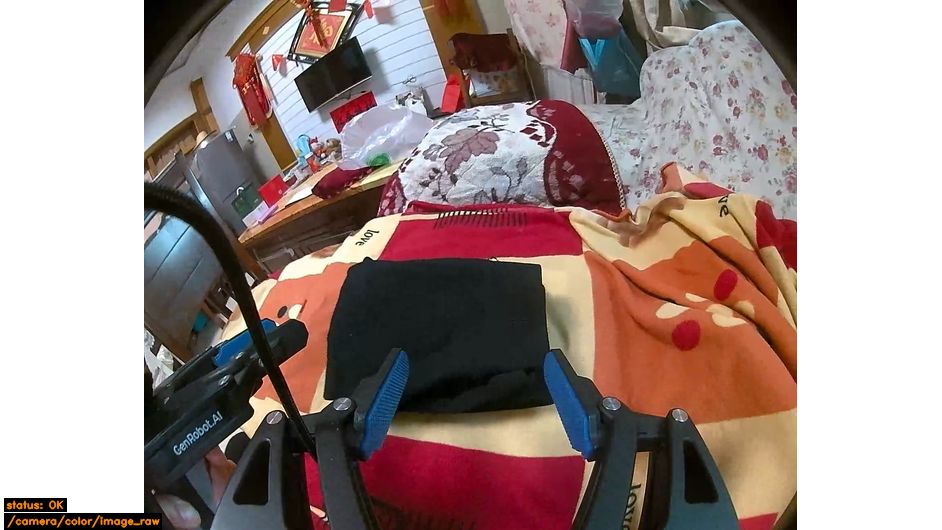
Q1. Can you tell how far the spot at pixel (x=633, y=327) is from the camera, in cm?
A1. 22.6

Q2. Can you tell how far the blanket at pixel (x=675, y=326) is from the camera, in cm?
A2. 16.1

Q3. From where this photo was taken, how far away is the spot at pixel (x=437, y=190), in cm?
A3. 47.2

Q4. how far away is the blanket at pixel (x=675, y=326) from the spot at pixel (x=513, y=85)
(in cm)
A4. 145.7

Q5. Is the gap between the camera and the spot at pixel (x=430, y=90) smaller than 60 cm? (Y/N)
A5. N.

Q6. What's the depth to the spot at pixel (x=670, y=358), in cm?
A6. 16.6

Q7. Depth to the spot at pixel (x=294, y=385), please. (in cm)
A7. 24.9

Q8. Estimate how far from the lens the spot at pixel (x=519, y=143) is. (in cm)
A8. 42.2

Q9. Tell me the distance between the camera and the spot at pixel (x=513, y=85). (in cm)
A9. 104.2

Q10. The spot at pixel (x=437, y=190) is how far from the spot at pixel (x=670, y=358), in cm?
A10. 47.0

